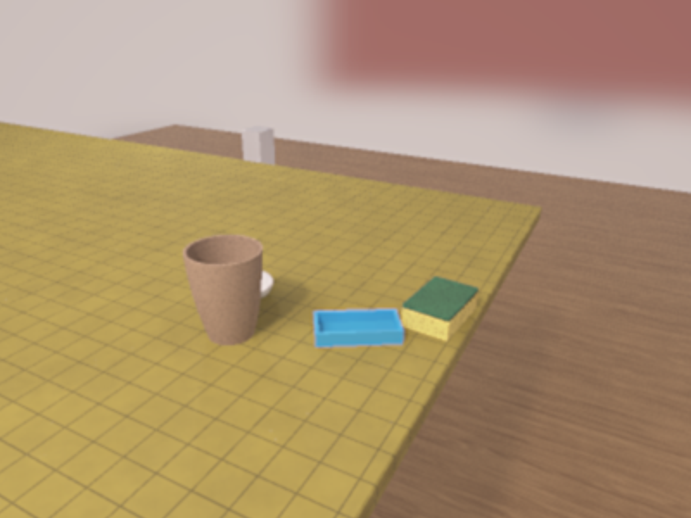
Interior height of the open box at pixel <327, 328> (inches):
0.6
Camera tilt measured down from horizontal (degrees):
24
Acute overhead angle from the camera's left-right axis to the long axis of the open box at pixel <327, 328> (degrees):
5
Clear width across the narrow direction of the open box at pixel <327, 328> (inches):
1.8
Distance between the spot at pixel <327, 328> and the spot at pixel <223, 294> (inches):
5.7
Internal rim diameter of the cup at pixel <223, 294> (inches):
3.3
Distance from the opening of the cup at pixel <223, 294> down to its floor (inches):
4.4
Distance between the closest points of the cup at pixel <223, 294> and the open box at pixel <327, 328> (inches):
2.7
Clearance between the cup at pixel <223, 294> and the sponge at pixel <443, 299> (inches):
7.0
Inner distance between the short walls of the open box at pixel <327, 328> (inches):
3.9
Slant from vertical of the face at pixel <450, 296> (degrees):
90
